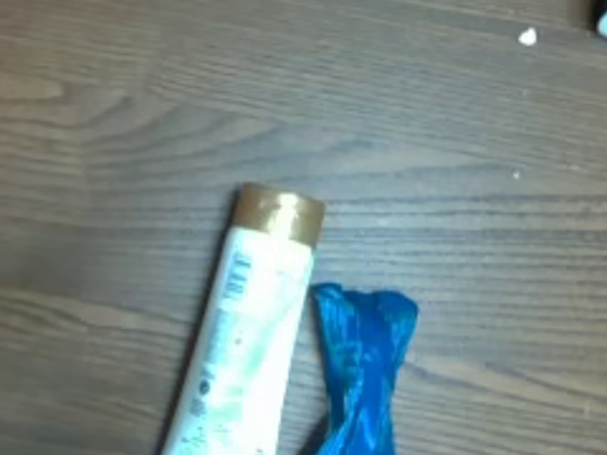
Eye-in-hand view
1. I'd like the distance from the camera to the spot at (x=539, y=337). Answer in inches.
Around 19.8in.
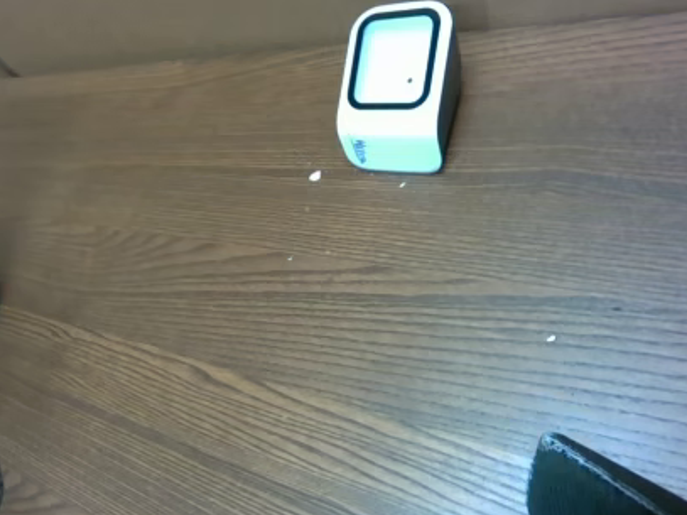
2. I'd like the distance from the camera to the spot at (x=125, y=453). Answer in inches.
Around 19.2in.
